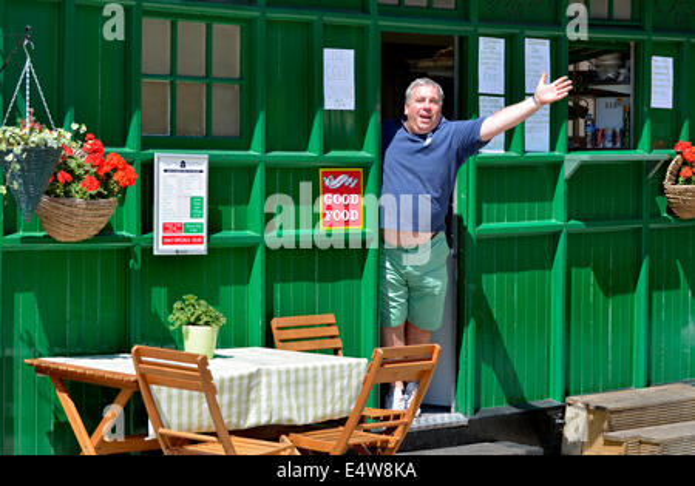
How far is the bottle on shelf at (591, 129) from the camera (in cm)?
1735.3
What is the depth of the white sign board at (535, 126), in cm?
1647.5
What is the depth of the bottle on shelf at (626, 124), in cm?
1763.1
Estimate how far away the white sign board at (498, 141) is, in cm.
1598.2
